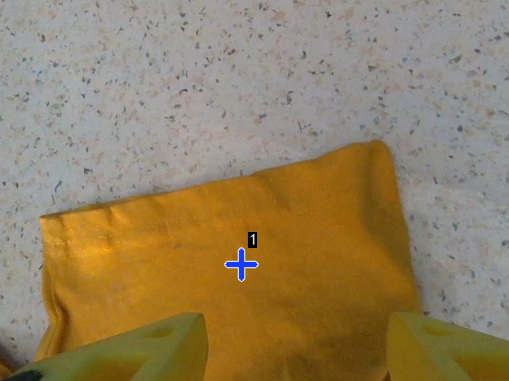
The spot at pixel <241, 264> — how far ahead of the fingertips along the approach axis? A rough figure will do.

59 millimeters

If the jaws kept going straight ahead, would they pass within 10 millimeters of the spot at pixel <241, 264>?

no

